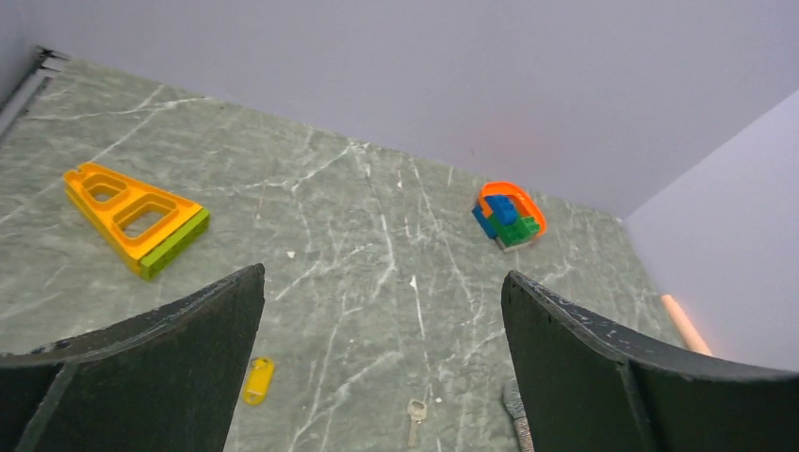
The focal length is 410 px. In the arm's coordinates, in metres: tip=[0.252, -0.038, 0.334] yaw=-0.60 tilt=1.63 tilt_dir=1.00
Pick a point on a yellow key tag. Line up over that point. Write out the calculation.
Yellow key tag: pixel (256, 386)
Going straight down, the gripper lands: below the picture
Gap right in the picture ≈ 0.001 m
Gap up in the picture ≈ 0.072 m
Picture right, in the arm's axes = (cos(yaw), sin(yaw)) = (cos(-0.60), sin(-0.60)) = (0.825, -0.565)
Picture up, in the arm's axes = (-sin(yaw), cos(yaw)) = (0.565, 0.825)
Move = gap right * picture right + gap up * picture up = 0.001 * (0.825, -0.565) + 0.072 * (0.565, 0.825) = (0.042, 0.059) m
New position = tip + move = (0.252, -0.038) + (0.042, 0.059) = (0.294, 0.021) m
Length of the move = sqrt(0.042^2 + 0.059^2) = 0.072 m
Lined up to begin with (within 0.02 m)? 0.072 >= 0.02, so no
